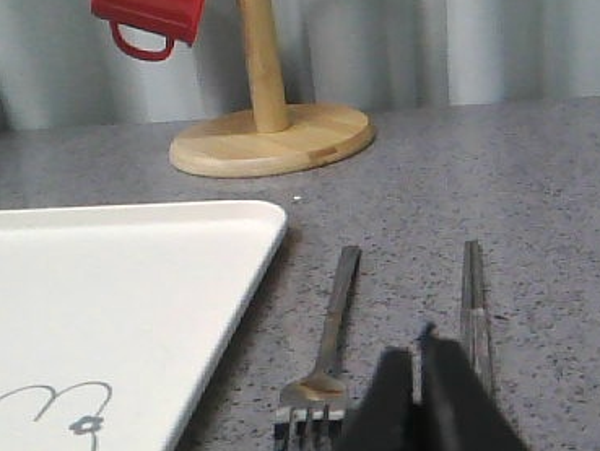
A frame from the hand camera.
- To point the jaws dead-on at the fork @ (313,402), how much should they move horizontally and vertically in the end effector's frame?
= left by 0.035 m, down by 0.089 m
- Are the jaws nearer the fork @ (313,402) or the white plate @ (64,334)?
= fork
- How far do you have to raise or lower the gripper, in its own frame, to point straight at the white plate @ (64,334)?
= down by 0.115 m
